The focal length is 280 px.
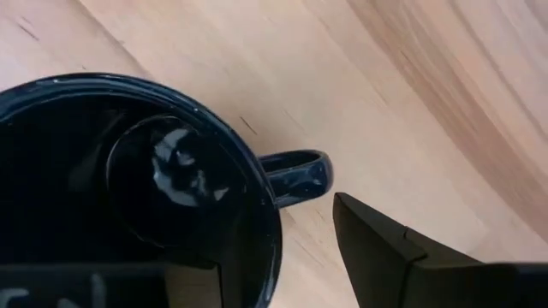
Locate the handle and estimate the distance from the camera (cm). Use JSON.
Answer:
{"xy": [295, 171], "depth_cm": 11.0}

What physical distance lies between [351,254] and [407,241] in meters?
0.027

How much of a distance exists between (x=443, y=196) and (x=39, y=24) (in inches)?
10.41

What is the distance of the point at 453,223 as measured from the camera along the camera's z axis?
0.193 meters

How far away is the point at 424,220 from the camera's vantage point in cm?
19.0

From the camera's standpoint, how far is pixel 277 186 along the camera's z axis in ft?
0.357

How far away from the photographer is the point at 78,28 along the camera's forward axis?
0.500 ft

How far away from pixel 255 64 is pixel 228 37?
0.022 meters

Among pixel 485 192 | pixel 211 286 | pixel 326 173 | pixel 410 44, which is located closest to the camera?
pixel 211 286

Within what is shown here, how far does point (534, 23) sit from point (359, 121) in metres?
0.130

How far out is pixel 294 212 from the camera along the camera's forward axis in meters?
0.180

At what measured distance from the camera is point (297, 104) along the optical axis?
0.559ft

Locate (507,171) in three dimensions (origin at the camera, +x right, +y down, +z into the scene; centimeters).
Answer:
(16.2, 1.1, 19.2)

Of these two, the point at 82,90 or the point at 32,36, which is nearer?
the point at 82,90

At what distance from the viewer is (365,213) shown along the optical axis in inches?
3.35

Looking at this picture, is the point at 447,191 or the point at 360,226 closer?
the point at 360,226

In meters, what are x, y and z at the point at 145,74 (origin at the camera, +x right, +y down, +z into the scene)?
(-0.073, -0.046, 0.159)

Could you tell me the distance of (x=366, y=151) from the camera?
179mm
